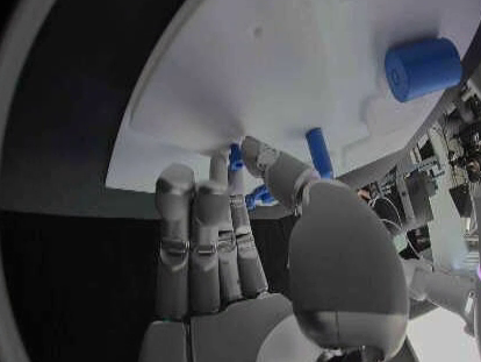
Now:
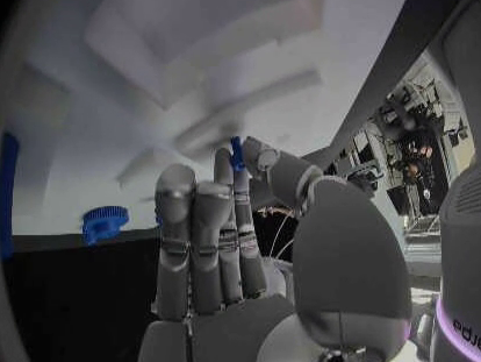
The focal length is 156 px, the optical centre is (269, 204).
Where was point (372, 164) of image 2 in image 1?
[433, 161]
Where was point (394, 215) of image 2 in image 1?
[456, 217]
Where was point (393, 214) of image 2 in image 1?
[454, 216]
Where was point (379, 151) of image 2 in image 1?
[439, 147]
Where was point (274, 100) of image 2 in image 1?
[388, 134]
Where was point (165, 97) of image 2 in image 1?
[357, 132]
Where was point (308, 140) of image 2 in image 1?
[392, 147]
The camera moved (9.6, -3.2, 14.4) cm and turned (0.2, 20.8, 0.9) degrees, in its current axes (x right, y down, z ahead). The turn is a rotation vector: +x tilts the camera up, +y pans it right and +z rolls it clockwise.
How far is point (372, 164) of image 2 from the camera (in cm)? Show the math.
Match in image 1: (433, 161)
Lens distortion: too large to triangulate
Depth by eye ≈ 114.1 cm
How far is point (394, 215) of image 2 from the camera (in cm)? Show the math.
Match in image 1: (456, 217)
Lens distortion: too large to triangulate
Depth by eye ≈ 266.4 cm
